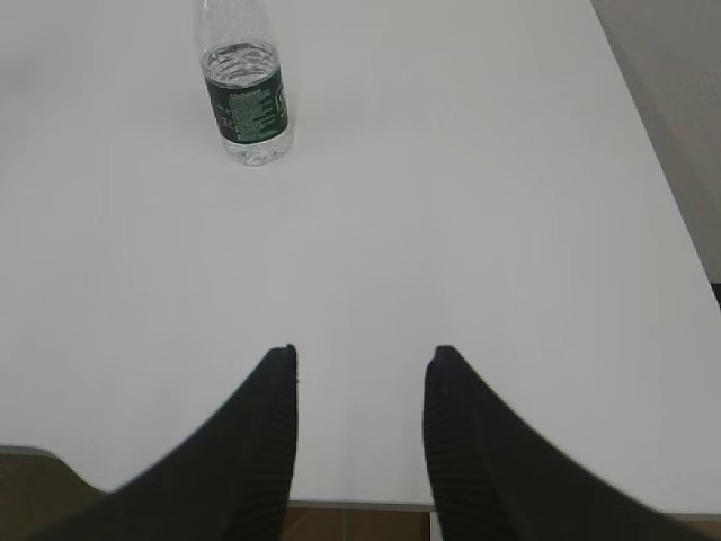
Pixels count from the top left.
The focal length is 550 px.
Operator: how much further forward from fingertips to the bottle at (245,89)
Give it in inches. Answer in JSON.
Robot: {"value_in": 13}
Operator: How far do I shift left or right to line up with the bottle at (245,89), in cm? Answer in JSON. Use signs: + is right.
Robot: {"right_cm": -8}
